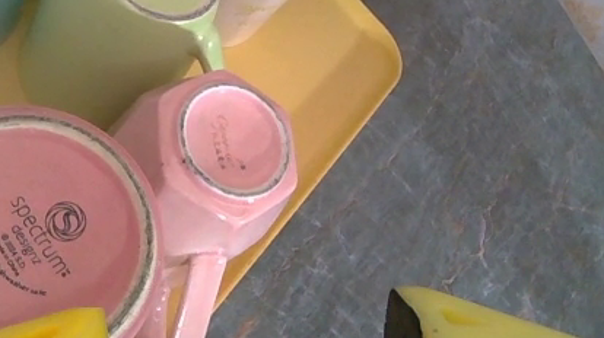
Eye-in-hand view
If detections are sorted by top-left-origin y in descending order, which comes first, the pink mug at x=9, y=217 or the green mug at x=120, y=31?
The pink mug
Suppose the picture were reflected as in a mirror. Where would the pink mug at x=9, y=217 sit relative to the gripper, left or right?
Right
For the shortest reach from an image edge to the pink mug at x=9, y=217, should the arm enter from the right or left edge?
Left
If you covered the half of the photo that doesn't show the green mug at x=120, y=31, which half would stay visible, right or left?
Left
